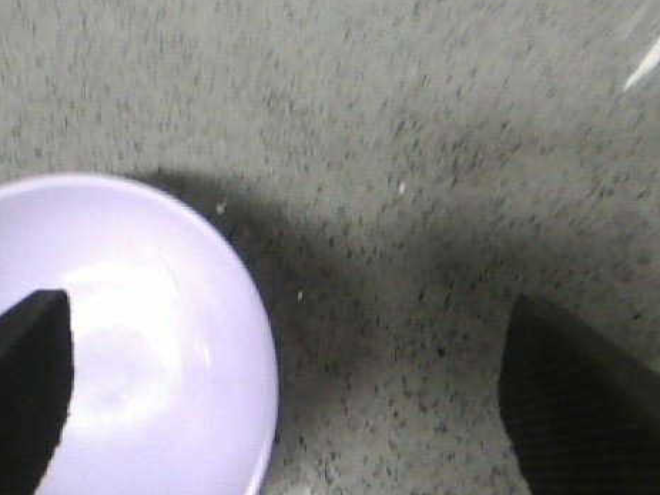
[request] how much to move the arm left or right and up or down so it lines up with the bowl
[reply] Left: 4.3 cm, down: 10.7 cm
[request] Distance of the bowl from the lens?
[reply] About 24.9 cm
